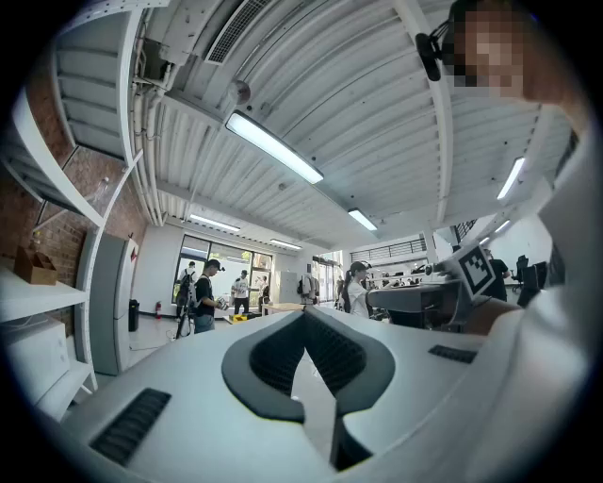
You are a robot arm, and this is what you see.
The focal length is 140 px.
Question: Along the viewing direction, how far away is the spot at (347,180)? Tell me briefly.
Answer: 2.10 m or so.

Question: Of the spot at (398,153) and the spot at (290,156), which is a longer way from the camera? Tell me briefly.
Answer: The spot at (398,153), by depth.

Question: what is distance of the spot at (297,237) to the camera
Tell me briefly.
Answer: Around 4.20 m.

Question: Estimate depth: the spot at (337,111). Tell me briefly.
Answer: Somewhere near 1.13 m.

Question: Need depth of the spot at (204,156) from the camera. Tell me briefly.
Answer: That's 1.59 m.

